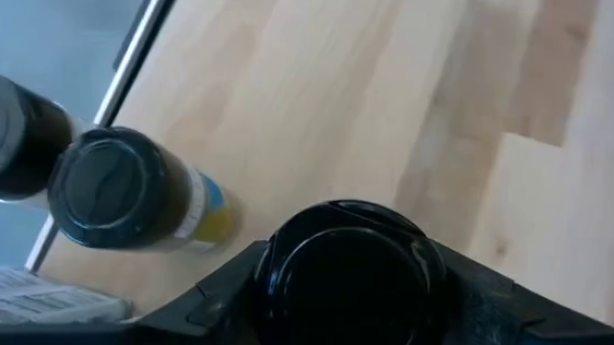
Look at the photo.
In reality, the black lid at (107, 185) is 4.1 cm wide.
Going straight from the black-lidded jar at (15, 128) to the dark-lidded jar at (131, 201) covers 4.9 cm.
